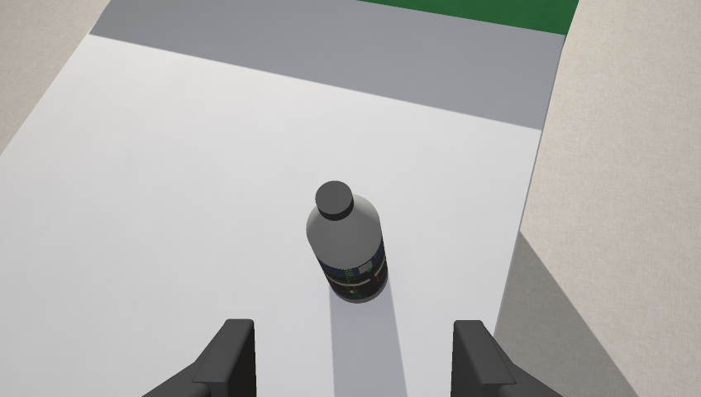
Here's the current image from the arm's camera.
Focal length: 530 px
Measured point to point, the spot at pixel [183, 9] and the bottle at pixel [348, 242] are 56 cm apart.
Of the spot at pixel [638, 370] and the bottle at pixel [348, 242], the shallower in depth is the bottle at pixel [348, 242].
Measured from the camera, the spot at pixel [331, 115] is 70 cm away.
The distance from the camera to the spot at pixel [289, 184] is 66 cm.
